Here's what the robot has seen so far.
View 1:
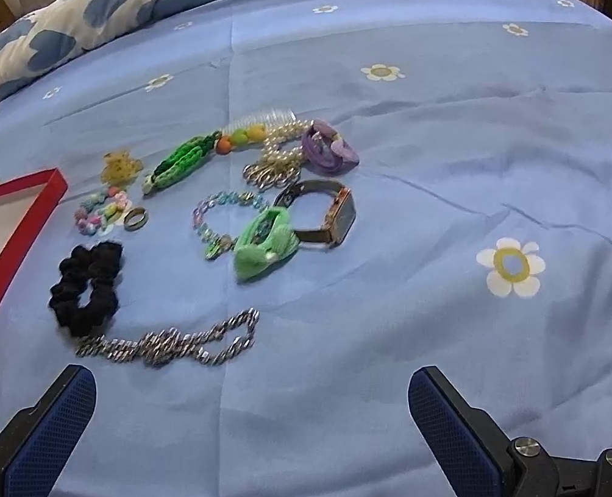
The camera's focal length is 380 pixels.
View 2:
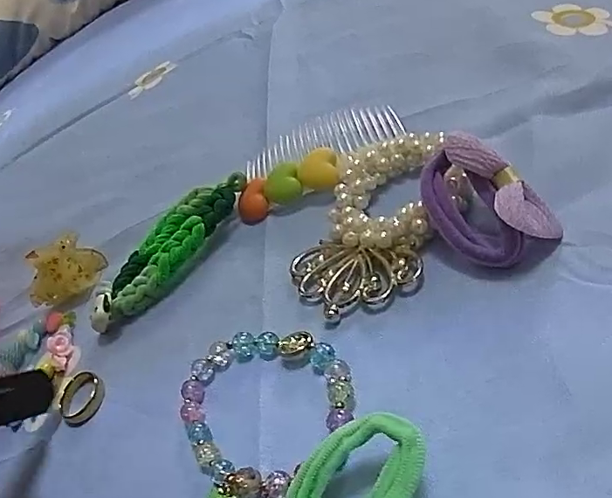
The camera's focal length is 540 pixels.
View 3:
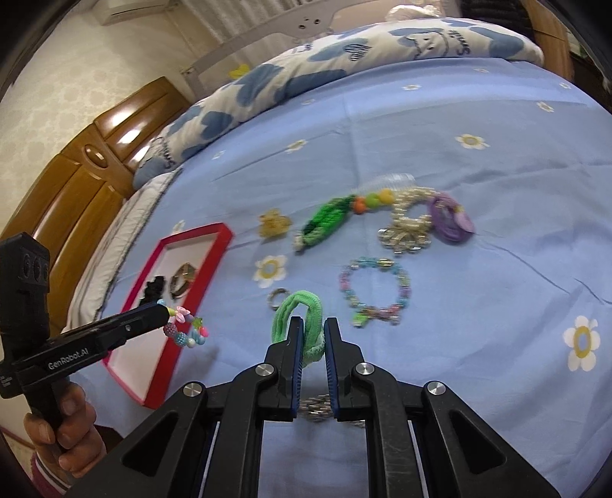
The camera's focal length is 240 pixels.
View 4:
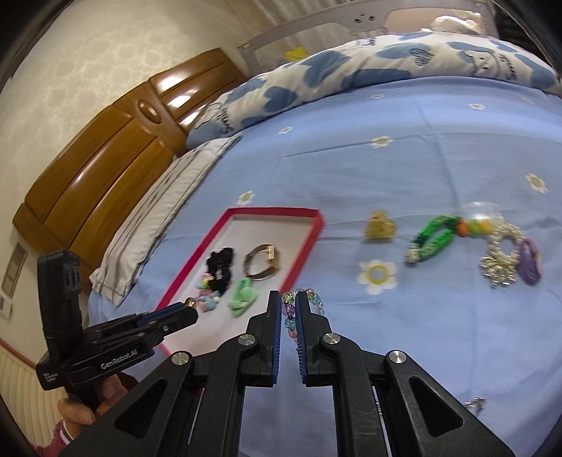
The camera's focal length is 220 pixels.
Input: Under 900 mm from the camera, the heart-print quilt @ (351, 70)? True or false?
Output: true
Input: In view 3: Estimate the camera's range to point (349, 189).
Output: 294 mm
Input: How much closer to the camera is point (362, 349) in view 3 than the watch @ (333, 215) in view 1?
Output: 66 mm
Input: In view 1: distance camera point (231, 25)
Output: 618 mm
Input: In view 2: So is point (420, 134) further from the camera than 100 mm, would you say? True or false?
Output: true
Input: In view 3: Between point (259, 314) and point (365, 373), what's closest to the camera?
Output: point (365, 373)
